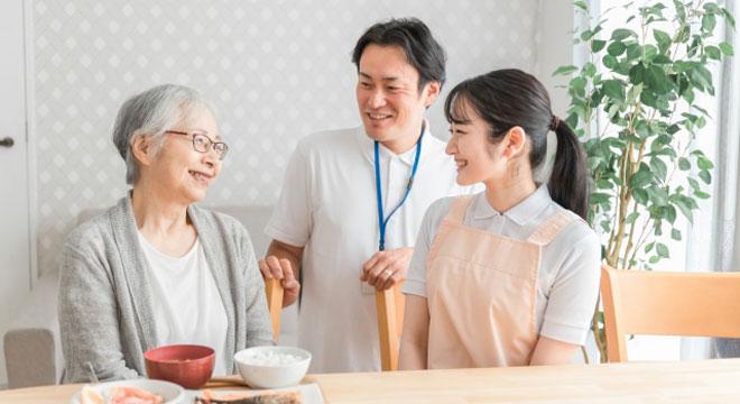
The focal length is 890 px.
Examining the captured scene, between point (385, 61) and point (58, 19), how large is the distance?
2.08m

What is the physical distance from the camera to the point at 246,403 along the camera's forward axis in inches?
55.3

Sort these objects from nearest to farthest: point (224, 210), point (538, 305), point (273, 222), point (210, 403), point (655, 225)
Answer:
point (210, 403), point (538, 305), point (273, 222), point (655, 225), point (224, 210)

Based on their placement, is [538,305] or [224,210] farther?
[224,210]

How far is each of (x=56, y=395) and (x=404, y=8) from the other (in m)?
2.99

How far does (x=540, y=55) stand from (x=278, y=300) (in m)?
2.55

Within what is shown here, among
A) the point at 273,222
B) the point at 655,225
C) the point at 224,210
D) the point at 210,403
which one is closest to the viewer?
the point at 210,403

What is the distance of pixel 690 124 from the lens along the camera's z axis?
2.98m

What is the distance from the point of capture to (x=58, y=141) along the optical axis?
3.85 metres

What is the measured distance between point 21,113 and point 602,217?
2.50 m

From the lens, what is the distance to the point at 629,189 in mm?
3129

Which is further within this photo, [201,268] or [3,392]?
[201,268]

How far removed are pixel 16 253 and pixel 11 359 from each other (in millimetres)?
1251

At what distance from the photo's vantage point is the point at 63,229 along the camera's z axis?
389cm

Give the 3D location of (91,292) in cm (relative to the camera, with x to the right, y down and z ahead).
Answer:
(-55, 18, 175)

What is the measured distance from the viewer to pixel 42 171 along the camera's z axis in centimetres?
385

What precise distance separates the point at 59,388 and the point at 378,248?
1056mm

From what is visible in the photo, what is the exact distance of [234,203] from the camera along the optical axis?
403cm

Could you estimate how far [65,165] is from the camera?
3861 millimetres

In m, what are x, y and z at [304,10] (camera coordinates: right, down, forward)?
(-0.30, -0.86, 4.02)

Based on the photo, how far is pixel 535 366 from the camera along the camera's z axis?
1700mm

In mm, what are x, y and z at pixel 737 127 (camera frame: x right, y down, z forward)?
(1208, -245, 2922)

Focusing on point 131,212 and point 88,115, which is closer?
point 131,212
